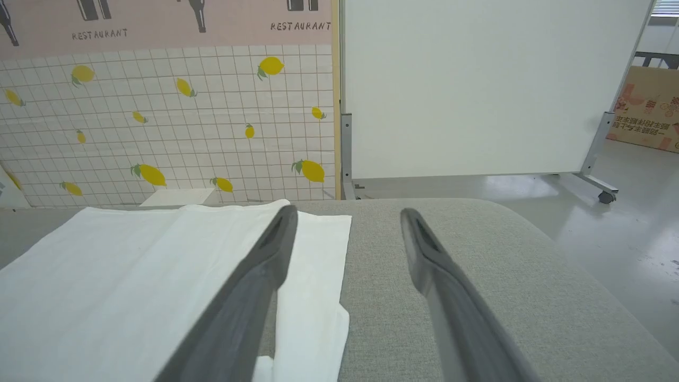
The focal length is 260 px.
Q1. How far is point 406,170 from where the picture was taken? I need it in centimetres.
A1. I'd estimate 117.2 cm.

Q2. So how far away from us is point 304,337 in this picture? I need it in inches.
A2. 9.2 in or so.

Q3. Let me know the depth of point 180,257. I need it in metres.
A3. 0.328 m, roughly.

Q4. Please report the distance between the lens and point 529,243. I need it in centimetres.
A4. About 37.8 cm.

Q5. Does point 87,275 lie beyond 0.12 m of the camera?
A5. Yes.

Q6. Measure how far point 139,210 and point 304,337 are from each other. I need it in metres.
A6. ~0.401 m

